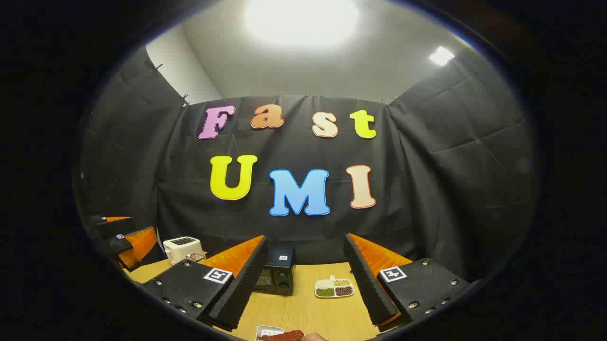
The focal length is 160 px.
The camera is separated from pixel (205, 245) by 26.7 inches.
The camera is separated from pixel (268, 197) by 30.6 inches.
The camera is separated from pixel (233, 68) by 60.3 inches.
The camera is separated from pixel (327, 100) by 38.9 inches.
The camera is separated from pixel (250, 148) by 33.2 inches.
The camera is separated from pixel (366, 222) by 29.5 inches.
Pixel (415, 106) sits 29.6 inches from the camera.
